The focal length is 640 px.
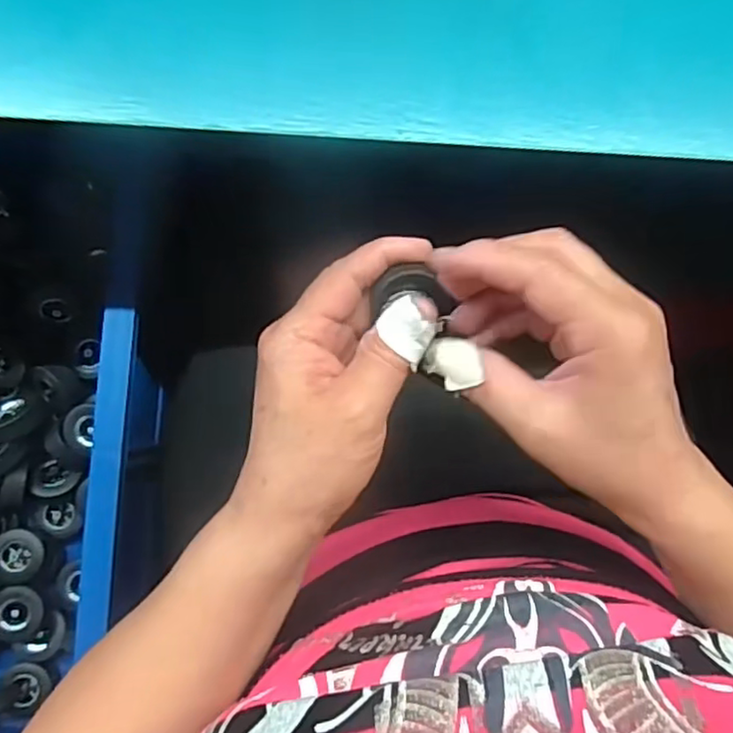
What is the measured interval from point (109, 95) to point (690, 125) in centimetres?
24.9

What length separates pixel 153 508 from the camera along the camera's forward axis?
42.6 cm

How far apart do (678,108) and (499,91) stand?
0.275 feet

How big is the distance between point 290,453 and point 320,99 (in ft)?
0.484

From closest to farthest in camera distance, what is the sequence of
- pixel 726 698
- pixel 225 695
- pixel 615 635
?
pixel 726 698 → pixel 615 635 → pixel 225 695

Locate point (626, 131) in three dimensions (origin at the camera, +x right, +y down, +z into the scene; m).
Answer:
(0.117, -0.105, 0.276)

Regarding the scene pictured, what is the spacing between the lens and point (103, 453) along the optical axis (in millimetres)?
393

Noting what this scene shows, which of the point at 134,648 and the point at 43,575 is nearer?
the point at 134,648

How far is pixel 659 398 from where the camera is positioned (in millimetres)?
236

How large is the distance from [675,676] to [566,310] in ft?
0.451

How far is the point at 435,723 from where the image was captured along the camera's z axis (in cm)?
21.4

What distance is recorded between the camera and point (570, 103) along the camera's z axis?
0.919 ft

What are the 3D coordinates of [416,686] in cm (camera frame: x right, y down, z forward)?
(1.9, 11.4, 22.7)

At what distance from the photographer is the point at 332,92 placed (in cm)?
27.5

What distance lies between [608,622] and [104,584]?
0.283 meters

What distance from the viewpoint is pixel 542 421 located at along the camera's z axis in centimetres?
24.5

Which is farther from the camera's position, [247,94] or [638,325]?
[247,94]

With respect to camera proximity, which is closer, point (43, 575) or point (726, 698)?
point (726, 698)

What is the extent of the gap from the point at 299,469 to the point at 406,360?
0.062 meters

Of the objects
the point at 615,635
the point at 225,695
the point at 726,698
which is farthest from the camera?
the point at 225,695

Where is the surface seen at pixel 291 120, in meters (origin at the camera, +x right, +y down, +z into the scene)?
(-0.029, -0.102, 0.272)

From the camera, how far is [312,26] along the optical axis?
280mm

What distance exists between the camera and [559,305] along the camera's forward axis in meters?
0.232
